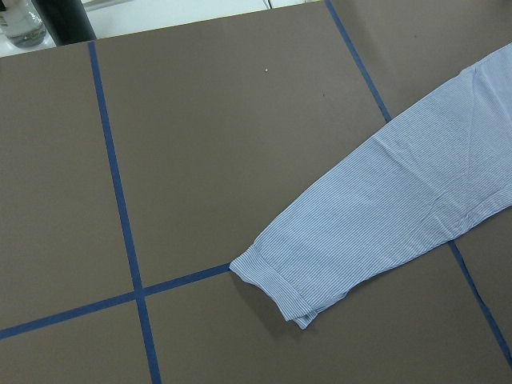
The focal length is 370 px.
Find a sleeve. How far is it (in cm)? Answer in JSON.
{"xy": [430, 175], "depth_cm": 52.8}
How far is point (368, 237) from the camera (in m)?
0.49
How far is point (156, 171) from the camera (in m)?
0.50
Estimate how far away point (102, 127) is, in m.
0.52
